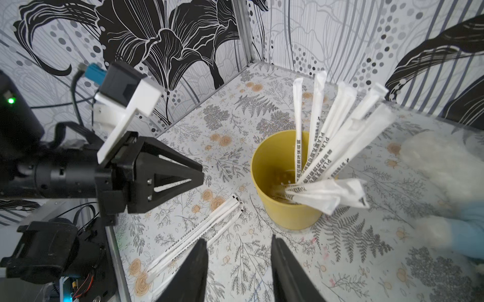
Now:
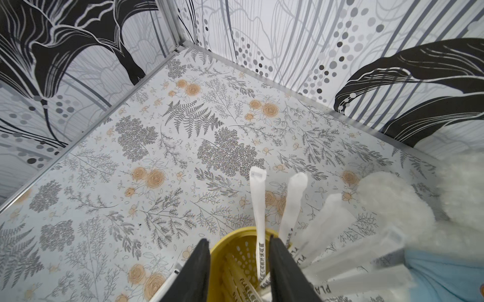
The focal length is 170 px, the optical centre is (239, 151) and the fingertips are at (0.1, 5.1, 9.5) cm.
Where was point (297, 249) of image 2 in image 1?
[322, 135]
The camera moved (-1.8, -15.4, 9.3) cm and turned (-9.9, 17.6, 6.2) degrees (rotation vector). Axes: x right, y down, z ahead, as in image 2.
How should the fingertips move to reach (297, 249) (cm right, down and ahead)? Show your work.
Match in image 1: (322, 135)
Lens distortion: small
Without the rotation = (322, 135) rotated by (9.9, -17.6, -6.2) degrees = (262, 102)
Shift in y = 102 − 249 = -147 px
Pixels from centre = 102 − 151 = -49 px
Depth = (focal length × move down − pixels from centre × move ahead) ÷ shift = (170 × (-15.4) − (-49) × 9.3) ÷ (-147) = (-2618 − (-455.7)) ÷ (-147) = -2162.3 ÷ (-147) = 14.7 cm
Right of the camera ≈ 5.1 cm
Down from the camera ≈ 8.0 cm
From the fingertips = (right, down, depth) − fingertips = (5.1, 8.0, 14.7) − (0.1, 5.1, 9.5) = (5.0, 2.9, 5.2) cm
Between the fingers? no
